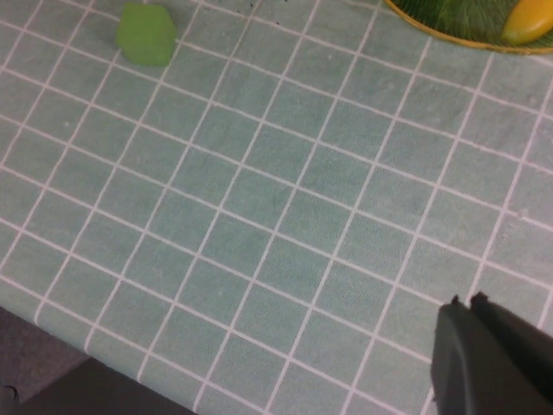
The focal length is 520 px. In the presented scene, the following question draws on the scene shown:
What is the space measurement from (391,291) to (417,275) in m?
0.021

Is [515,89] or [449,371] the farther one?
[515,89]

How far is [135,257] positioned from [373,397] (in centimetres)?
20.5

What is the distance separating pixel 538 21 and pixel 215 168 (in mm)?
259

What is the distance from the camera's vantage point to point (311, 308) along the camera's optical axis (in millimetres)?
380

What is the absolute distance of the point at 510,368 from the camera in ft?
0.284

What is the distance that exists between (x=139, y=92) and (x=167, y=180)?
0.085 metres

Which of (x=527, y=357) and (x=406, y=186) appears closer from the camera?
(x=527, y=357)

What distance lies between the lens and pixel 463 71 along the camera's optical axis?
0.410 m

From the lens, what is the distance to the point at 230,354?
38.0cm

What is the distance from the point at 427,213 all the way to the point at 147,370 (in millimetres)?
238

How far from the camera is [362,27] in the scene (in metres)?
0.432

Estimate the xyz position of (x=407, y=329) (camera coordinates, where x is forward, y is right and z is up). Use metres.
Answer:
(0.368, 0.092, -0.086)

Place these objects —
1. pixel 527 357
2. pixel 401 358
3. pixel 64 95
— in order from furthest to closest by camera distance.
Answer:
pixel 64 95, pixel 401 358, pixel 527 357

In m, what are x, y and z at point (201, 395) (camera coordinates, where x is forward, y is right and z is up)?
(0.376, -0.054, -0.136)

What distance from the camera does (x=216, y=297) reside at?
392mm

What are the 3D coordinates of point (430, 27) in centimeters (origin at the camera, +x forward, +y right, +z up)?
(40.7, 11.7, 13.8)

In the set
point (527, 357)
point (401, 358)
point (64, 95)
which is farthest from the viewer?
point (64, 95)

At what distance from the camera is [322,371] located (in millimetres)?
368

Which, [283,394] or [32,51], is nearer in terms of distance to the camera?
[283,394]

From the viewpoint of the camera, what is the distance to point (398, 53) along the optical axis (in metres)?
0.422

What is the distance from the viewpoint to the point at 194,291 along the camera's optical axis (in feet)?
1.298

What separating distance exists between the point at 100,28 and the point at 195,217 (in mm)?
200
